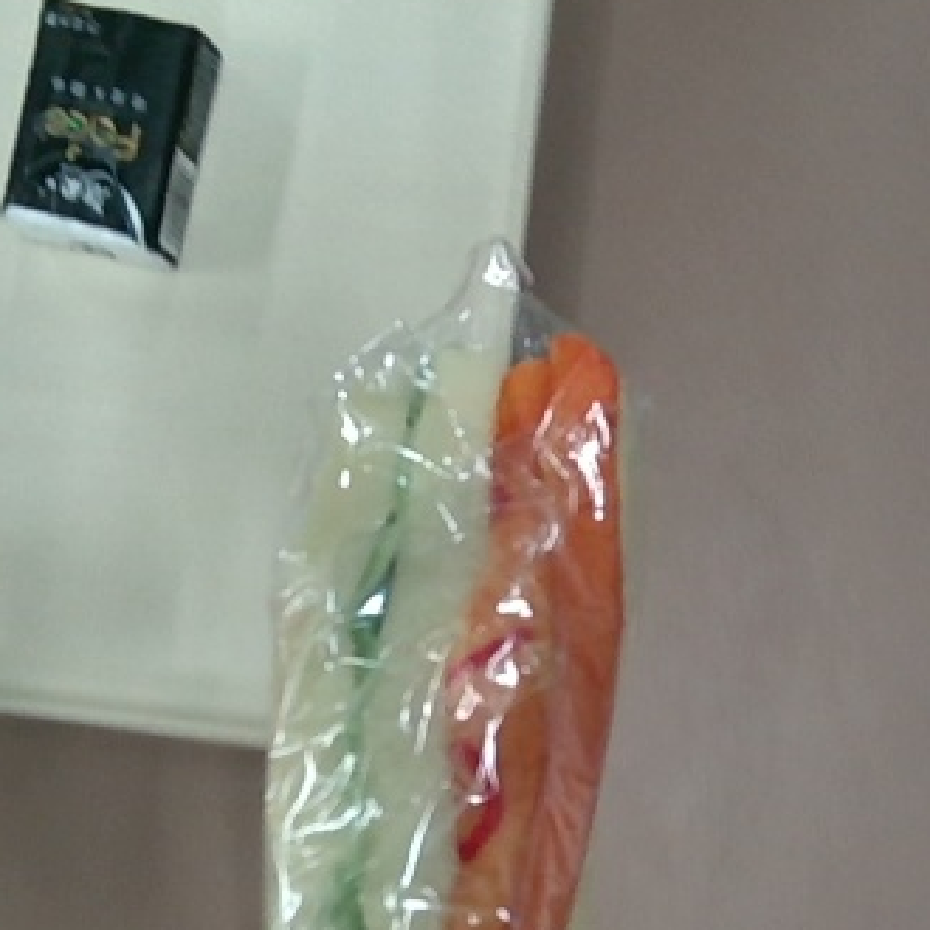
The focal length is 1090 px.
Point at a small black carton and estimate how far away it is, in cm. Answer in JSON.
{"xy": [122, 88], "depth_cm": 34.1}
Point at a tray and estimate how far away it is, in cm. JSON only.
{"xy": [71, 432], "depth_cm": 37.8}
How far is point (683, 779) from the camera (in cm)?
37.4
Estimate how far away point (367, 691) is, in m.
0.139
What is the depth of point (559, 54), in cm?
36.1
